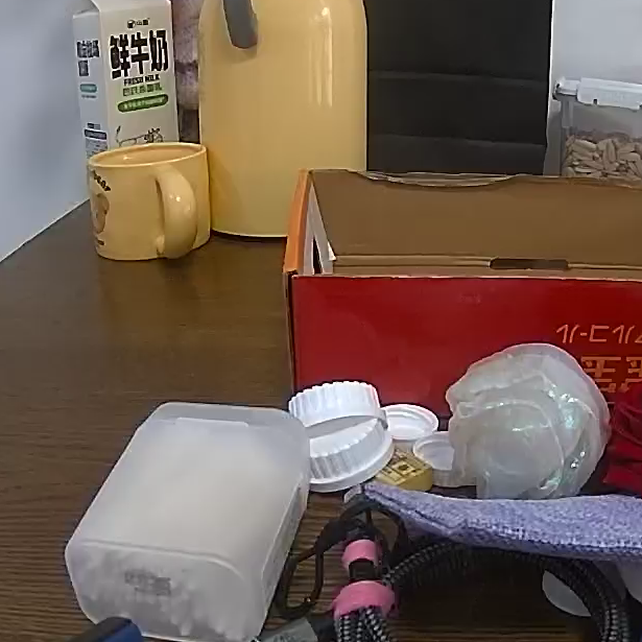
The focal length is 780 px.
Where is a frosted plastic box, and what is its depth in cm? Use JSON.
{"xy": [181, 542], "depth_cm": 22.8}
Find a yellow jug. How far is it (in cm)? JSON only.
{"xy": [280, 38], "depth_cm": 53.0}
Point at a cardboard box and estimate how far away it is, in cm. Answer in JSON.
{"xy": [412, 278], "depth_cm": 32.1}
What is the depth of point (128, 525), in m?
0.231
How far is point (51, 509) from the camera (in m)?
0.298
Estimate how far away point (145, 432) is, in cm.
27.2
